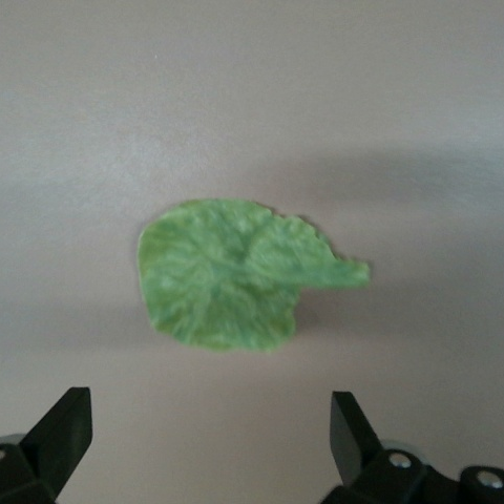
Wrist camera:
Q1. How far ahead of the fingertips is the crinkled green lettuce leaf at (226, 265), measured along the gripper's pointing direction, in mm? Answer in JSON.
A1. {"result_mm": 112}

